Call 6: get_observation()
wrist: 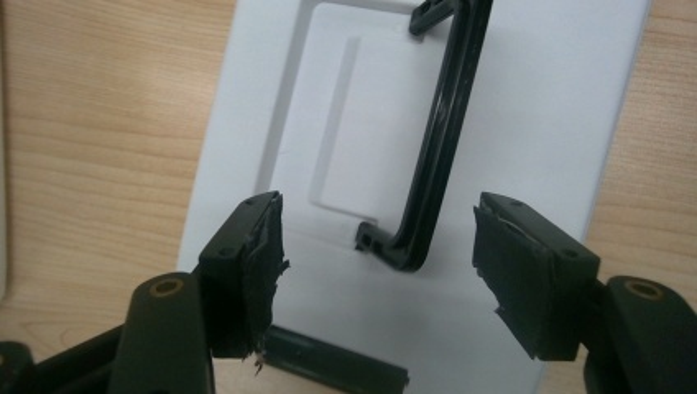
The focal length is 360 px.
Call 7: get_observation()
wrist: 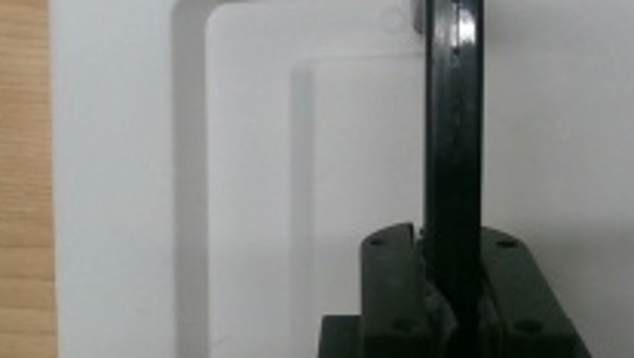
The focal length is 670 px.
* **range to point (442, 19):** 8.3 cm
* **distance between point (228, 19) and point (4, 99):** 10.4 cm
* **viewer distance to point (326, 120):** 18.0 cm
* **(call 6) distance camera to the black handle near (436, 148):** 11.7 cm
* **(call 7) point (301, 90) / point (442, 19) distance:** 10.2 cm
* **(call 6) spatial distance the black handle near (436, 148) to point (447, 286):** 6.9 cm
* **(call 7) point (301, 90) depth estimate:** 18.3 cm
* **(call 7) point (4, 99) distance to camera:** 24.8 cm
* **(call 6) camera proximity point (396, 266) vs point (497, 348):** Point (396, 266)
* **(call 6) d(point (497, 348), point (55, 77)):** 29.2 cm
